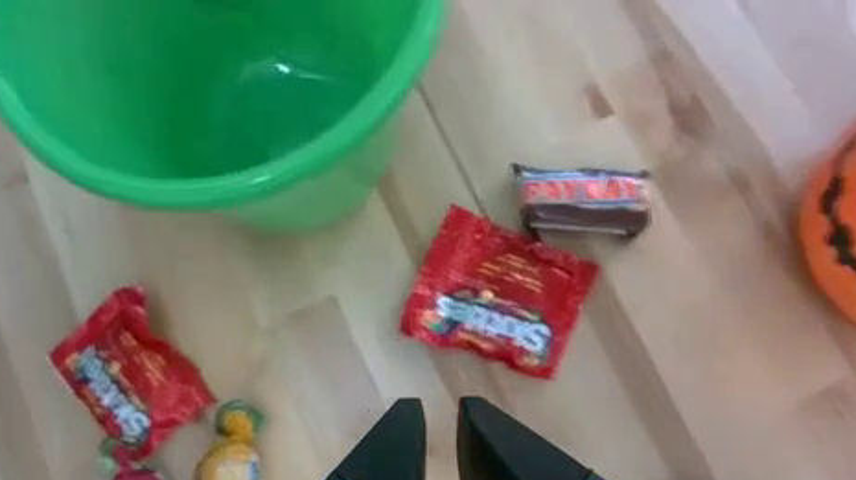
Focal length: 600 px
### how big is the dark brown candy bar at (x=586, y=199) lengthwise
(a) 0.06 m
(b) 0.03 m
a

### Looking at the picture, what's the actual width of the dark brown candy bar at (x=586, y=199)?
(a) 0.01 m
(b) 0.03 m
b

### Depth estimate for the green basket, please.
(a) 0.32 m
(b) 0.51 m
a

### Checking: how far is the dark brown candy bar at (x=586, y=199) from the green basket at (x=201, y=103)?
(a) 0.11 m
(b) 0.21 m
(c) 0.06 m
b

